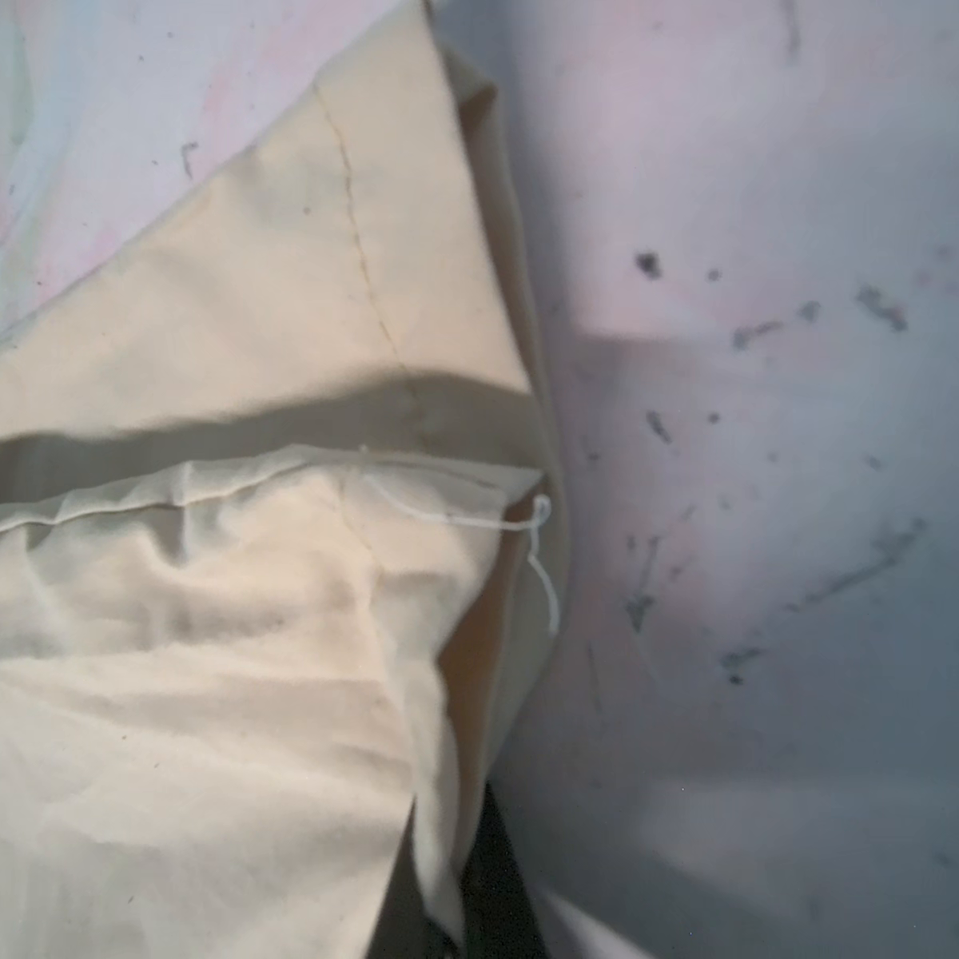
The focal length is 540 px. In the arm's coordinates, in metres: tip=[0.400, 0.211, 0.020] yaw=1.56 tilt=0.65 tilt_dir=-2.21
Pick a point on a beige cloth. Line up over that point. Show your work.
Beige cloth: pixel (112, 657)
Where the gripper would land: (455, 791)
Gap right in the image ~ -0.069 m
Gap up in the image ~ 0.016 m
Image right, in the arm's axes = (cos(yaw), sin(yaw)) = (cos(1.56), sin(1.56)) = (0.011, 1.000)
Image up, in the arm's axes = (-sin(yaw), cos(yaw)) = (-1.000, 0.011)
Move = gap right * image right + gap up * image up = -0.069 * (0.011, 1.000) + 0.016 * (-1.000, 0.011) = (-0.017, -0.069) m
New position = tip + move = (0.400, 0.211) + (-0.017, -0.069) = (0.383, 0.142) m
Distance to move = sqrt((-0.017)**2 + (-0.069)**2) = 0.071 m
Lined up before the move (within 0.02 m)? 0.071 >= 0.02, so no
